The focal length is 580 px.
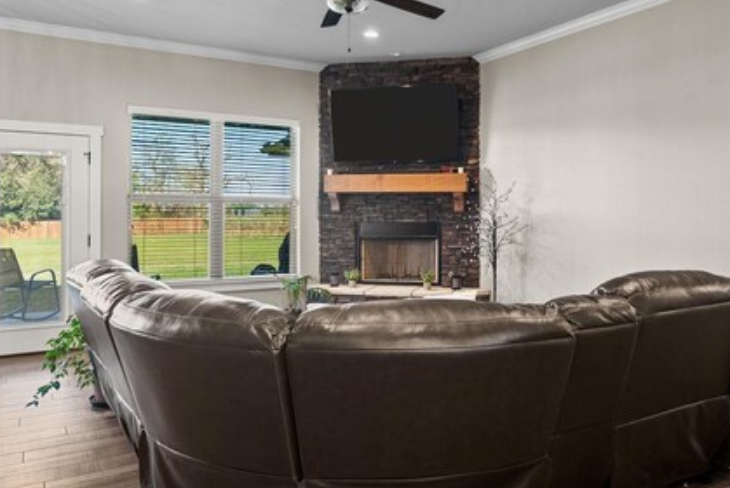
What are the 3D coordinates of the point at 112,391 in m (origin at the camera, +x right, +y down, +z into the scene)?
(-1.39, 0.81, 3.48)

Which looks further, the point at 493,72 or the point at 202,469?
the point at 493,72

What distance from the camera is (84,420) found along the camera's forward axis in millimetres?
3876

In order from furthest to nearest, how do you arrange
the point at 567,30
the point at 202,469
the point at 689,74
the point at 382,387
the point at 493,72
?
the point at 493,72 → the point at 567,30 → the point at 689,74 → the point at 202,469 → the point at 382,387

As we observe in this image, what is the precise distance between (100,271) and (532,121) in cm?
410

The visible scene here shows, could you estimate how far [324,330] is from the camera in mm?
1829

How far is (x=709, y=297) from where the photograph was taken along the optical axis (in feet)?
7.52

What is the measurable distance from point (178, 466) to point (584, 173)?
4.13 metres

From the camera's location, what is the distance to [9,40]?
555cm

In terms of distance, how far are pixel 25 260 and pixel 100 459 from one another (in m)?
3.19

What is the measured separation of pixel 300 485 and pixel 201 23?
182 inches

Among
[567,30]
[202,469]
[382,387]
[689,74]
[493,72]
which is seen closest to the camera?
[382,387]

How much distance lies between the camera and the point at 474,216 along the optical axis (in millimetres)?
6337

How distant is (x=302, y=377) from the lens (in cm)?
184

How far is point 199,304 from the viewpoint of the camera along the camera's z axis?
2070 millimetres

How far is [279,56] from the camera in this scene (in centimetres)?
649

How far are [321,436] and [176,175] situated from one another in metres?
4.99

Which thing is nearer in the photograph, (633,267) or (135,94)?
(633,267)

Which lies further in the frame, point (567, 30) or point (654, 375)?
point (567, 30)

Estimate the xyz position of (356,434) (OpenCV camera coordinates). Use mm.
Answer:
(-20, 591, 1858)

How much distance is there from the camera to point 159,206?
20.6 ft

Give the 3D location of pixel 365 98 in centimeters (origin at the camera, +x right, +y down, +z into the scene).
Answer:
(1, -164, 648)

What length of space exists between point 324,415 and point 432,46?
16.1ft
